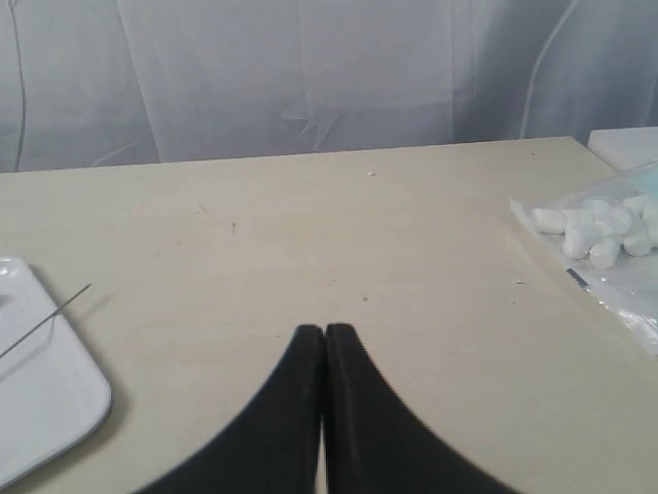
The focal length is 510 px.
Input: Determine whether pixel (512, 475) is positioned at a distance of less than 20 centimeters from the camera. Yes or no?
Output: No
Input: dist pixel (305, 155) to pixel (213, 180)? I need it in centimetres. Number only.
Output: 12.7
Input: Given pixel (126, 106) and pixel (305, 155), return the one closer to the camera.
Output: pixel (305, 155)
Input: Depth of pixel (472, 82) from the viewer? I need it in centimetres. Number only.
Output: 74.4
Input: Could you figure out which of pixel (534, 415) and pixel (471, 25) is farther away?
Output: pixel (471, 25)
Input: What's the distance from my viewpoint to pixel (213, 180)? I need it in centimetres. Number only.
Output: 62.5
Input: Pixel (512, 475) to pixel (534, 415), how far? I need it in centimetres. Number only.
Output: 4.6
